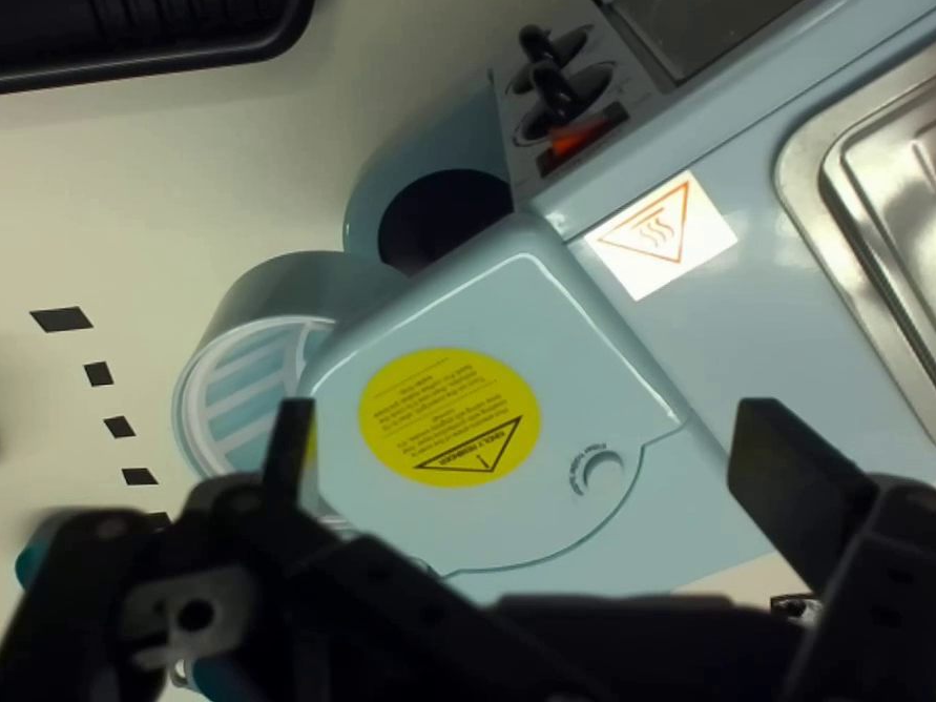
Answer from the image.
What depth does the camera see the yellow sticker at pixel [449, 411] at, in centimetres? 28.2
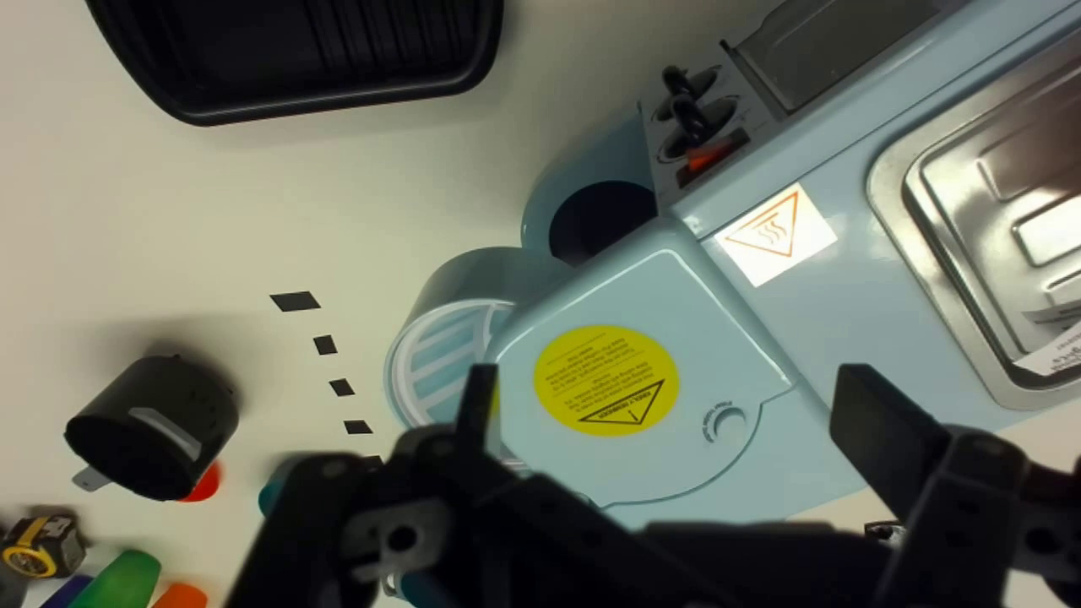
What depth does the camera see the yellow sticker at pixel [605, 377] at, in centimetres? 28.3
